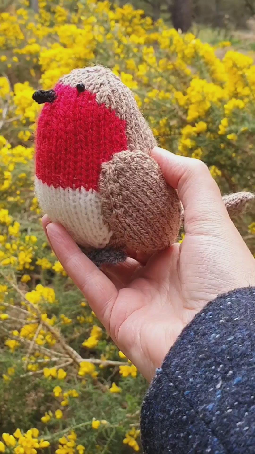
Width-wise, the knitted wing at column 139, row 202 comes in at 47 mm.
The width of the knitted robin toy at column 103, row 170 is 80 mm.
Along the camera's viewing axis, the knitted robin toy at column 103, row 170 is 333 mm out.
